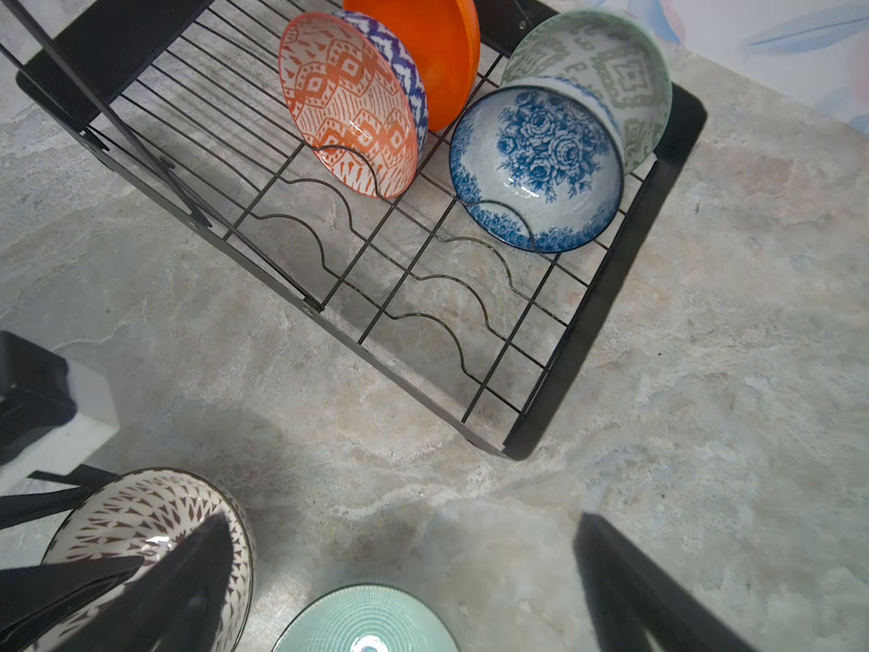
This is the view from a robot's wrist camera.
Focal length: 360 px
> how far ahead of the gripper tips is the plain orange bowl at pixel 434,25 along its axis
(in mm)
257 millimetres.
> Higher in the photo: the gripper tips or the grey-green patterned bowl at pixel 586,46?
The grey-green patterned bowl at pixel 586,46.
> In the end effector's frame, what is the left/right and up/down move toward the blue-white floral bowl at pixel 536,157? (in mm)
104 millimetres right / 70 millimetres up.
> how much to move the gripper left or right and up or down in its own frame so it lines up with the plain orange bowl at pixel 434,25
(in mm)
25 millimetres right / 149 millimetres up.
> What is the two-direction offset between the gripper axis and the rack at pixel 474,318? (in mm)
58 millimetres right / 39 millimetres down.
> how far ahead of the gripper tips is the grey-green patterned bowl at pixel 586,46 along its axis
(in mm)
241 millimetres.
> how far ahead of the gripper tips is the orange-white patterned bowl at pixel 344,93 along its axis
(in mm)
270 millimetres.
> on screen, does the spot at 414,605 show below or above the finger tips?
Below.
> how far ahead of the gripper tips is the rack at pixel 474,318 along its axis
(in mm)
203 millimetres.
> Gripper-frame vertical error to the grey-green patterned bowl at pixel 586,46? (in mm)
136 millimetres up.
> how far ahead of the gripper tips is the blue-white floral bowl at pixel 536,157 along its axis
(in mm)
240 millimetres.
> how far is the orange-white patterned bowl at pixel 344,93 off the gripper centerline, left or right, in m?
0.044 metres left.
